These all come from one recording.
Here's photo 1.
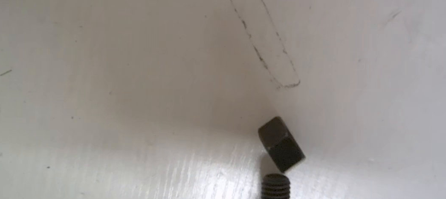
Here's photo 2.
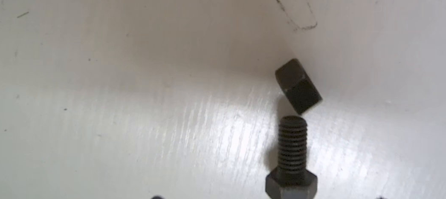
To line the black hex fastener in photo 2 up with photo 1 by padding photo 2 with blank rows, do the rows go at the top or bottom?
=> top
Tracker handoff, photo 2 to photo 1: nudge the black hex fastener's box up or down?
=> down
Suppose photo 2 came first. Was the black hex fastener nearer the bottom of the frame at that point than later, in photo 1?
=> no
